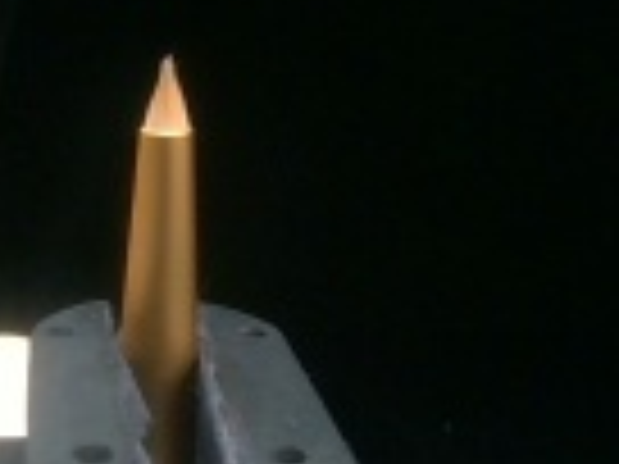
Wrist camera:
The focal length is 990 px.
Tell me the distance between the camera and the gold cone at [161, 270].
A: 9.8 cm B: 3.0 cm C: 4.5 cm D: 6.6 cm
A
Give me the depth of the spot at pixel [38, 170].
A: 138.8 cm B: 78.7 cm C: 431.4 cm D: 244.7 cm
A
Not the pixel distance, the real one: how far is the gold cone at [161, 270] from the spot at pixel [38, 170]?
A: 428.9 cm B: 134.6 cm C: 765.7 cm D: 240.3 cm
B
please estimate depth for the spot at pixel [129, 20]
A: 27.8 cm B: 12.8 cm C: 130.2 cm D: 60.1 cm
C
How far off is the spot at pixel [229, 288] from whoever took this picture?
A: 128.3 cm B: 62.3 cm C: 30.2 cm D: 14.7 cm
A
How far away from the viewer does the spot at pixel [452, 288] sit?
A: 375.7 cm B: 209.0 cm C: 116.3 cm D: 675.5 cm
C
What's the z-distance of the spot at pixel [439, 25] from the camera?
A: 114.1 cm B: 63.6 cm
A
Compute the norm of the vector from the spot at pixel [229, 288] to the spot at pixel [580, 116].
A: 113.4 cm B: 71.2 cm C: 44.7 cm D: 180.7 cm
C
